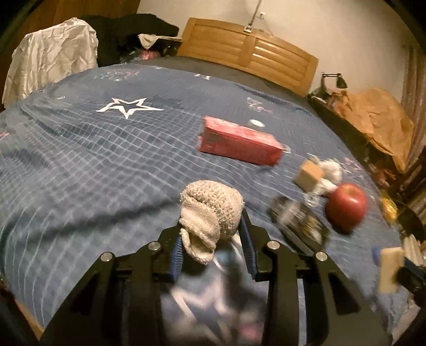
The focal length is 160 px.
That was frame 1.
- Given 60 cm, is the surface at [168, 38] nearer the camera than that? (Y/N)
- N
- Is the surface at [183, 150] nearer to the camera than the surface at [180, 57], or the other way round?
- the surface at [183, 150]
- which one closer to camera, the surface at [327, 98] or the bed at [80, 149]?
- the bed at [80, 149]
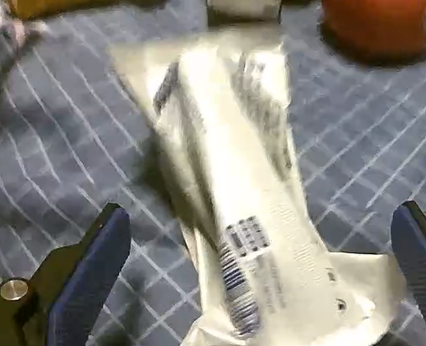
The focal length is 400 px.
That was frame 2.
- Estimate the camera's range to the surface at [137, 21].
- about 26.8 cm
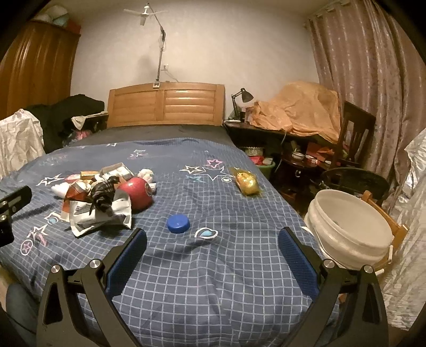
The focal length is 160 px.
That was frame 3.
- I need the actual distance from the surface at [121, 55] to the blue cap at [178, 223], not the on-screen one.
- about 241.2 cm
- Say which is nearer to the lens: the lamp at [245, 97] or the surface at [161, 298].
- the surface at [161, 298]
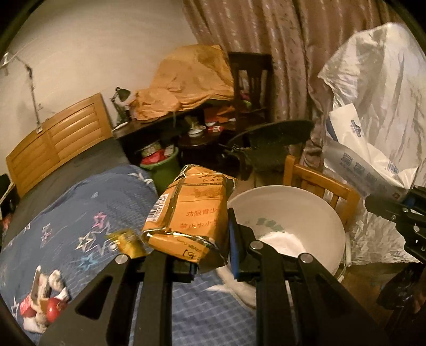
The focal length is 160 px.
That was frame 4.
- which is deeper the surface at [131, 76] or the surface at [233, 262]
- the surface at [131, 76]
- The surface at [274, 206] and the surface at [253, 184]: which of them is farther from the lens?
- the surface at [253, 184]
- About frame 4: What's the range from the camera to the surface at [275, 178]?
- about 126.8 cm
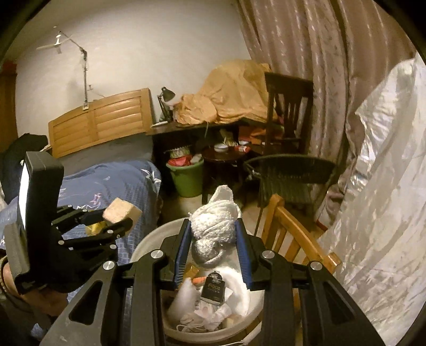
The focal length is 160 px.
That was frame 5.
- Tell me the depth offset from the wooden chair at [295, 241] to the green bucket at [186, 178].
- about 99.2 cm
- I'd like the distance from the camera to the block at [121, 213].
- about 19.9 cm
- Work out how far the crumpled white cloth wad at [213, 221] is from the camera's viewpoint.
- about 11.8 cm
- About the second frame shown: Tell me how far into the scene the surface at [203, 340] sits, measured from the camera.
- about 11.8 cm
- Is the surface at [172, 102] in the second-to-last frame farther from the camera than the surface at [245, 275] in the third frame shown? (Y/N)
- Y
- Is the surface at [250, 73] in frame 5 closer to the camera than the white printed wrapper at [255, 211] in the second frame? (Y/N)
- N
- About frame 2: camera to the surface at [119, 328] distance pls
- about 14.2 cm
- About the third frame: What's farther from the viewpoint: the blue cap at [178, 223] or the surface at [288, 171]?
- the surface at [288, 171]
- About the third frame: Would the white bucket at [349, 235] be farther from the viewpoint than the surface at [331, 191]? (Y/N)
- N
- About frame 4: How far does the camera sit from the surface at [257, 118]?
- about 124.1 cm
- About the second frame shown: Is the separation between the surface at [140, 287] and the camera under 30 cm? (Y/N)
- Y
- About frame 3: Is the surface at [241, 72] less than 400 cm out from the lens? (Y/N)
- Y
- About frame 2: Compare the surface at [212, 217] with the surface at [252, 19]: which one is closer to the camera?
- the surface at [212, 217]
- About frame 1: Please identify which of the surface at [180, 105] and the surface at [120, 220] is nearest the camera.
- the surface at [120, 220]
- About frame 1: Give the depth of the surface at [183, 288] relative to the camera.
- about 9.7 cm
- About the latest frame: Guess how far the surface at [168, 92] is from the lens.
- about 137.4 cm
